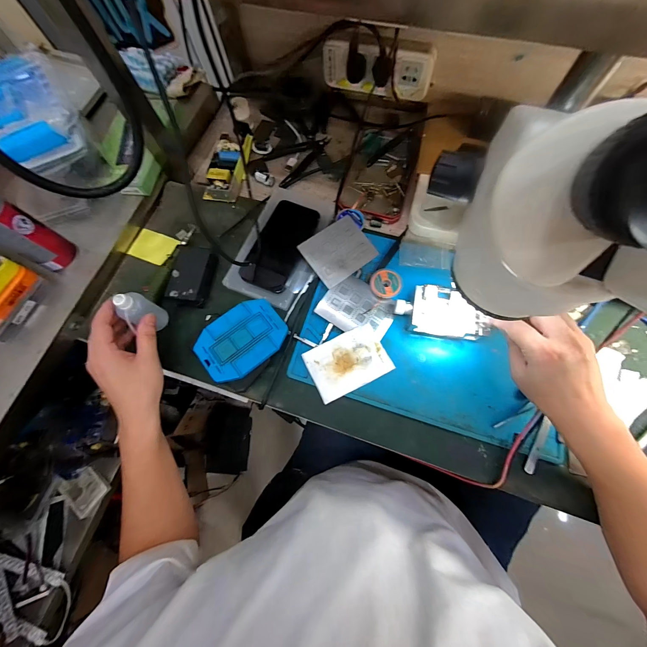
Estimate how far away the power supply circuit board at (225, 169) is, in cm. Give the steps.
Endpoints: (247, 135), (231, 203)
Actual span ≈ 12.1 cm
Span in the image = √((247 − 231)² + (203 − 135)²) = 70 px
Focal length ≈ 280 px
Depth = focal length × actual span ÷ span in the image = 280 × 12.1 ÷ 70 = 48.4 cm
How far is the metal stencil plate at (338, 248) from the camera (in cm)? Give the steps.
Endpoints: (312, 269), (363, 232)
Actual span ≈ 9.5 cm
Span in the image = √((363 − 312)² + (269 − 232)²) = 63 px
Depth = focal length × actual span ÷ span in the image = 280 × 9.5 ÷ 63 = 42.2 cm
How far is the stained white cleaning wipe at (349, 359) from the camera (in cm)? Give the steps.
Endpoints: (311, 379), (381, 343)
Actual span ≈ 10.5 cm
Span in the image = √((381 − 311)² + (379 − 343)²) = 79 px
Depth = focal length × actual span ÷ span in the image = 280 × 10.5 ÷ 79 = 37.2 cm
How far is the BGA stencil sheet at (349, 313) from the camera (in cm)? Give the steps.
Endpoints: (327, 290), (387, 330)
Actual span ≈ 10.4 cm
Span in the image = √((387 − 327)² + (330 − 290)²) = 72 px
Depth = focal length × actual span ÷ span in the image = 280 × 10.4 ÷ 72 = 40.4 cm
